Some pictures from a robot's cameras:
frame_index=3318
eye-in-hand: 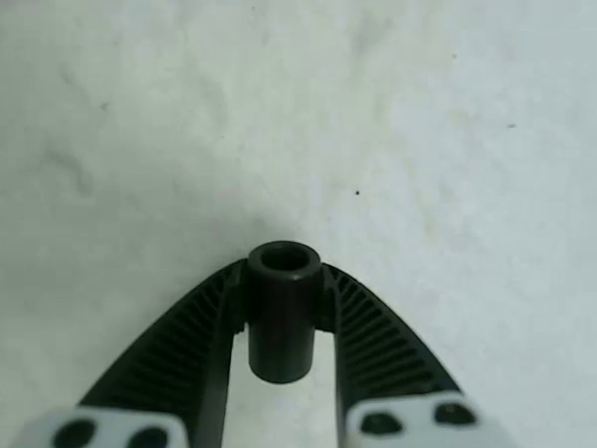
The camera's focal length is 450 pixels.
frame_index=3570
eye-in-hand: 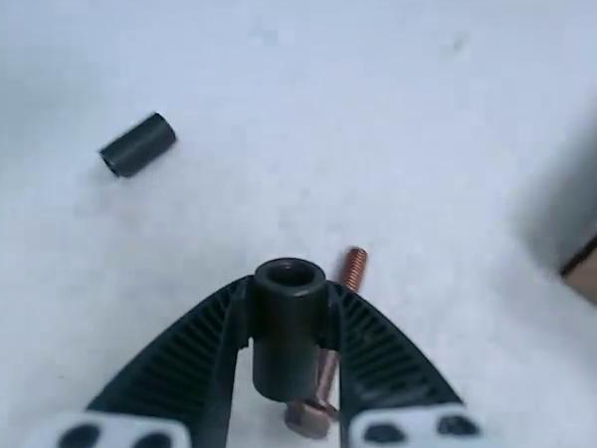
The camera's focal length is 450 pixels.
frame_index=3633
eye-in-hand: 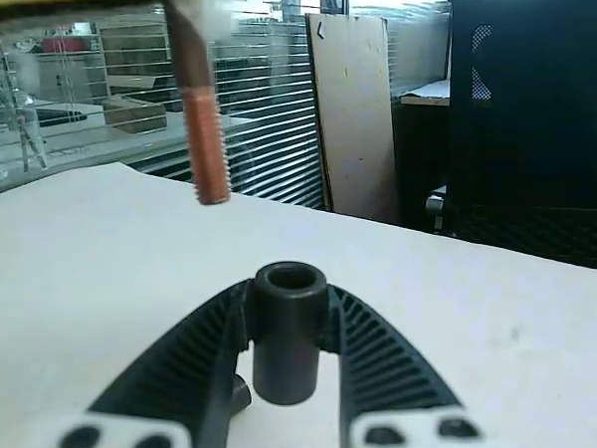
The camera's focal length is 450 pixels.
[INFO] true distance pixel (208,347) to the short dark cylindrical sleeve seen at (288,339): 2.7cm
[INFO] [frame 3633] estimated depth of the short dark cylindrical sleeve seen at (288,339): 11.9cm
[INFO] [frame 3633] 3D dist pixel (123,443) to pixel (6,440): 20.5cm
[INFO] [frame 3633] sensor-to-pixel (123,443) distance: 7.2cm
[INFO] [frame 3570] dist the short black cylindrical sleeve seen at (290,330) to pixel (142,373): 3.8cm
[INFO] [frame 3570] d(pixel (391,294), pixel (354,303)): 7.4cm
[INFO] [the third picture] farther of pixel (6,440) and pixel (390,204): pixel (390,204)
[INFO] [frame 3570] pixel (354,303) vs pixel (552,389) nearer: pixel (354,303)
